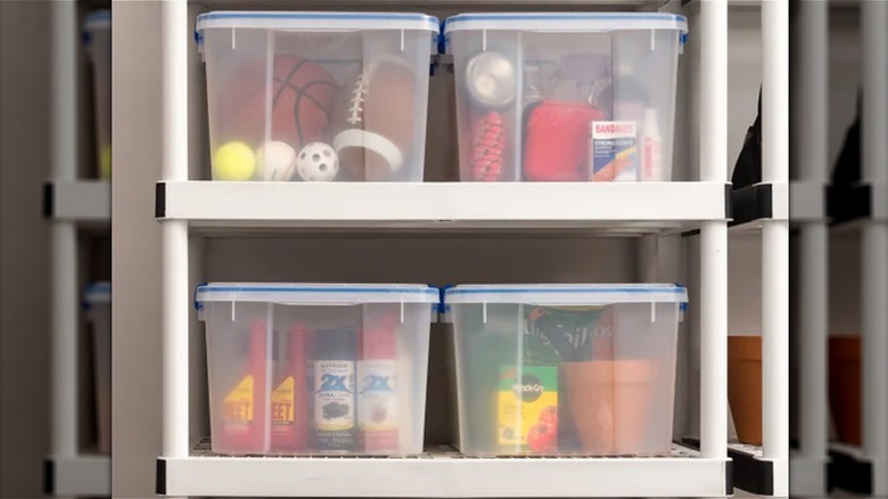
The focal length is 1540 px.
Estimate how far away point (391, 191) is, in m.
2.591
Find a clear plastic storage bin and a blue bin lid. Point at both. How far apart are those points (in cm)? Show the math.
Clear plastic storage bin: pixel (565, 367), depth ≈ 263.1 cm
Blue bin lid: pixel (567, 22), depth ≈ 263.2 cm
Gap across the image ≈ 59.1 cm
Depth gap = 263.2 − 263.1 = 0.1 cm
Distance = √(gap across the image² + depth gap²) = √(59.1² + 0.1²) = 59.1 cm
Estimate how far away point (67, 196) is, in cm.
261.2
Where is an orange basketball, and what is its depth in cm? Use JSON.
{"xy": [286, 103], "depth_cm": 264.0}
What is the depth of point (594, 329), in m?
2.643
